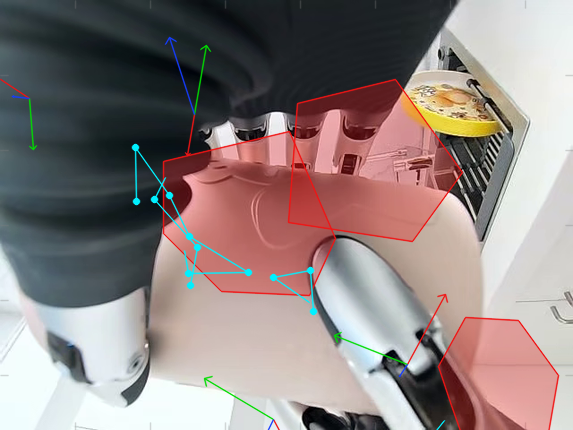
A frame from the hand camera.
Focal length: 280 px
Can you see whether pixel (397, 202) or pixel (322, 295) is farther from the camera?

pixel (397, 202)

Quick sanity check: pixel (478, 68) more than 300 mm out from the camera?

yes

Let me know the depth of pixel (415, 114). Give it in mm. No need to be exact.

around 486 mm

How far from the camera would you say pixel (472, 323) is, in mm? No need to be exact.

around 97 mm

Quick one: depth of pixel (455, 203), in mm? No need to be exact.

around 115 mm

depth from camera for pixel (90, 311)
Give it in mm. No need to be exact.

around 66 mm

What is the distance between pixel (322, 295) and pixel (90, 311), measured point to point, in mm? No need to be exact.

around 62 mm

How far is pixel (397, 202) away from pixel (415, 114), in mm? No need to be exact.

around 464 mm

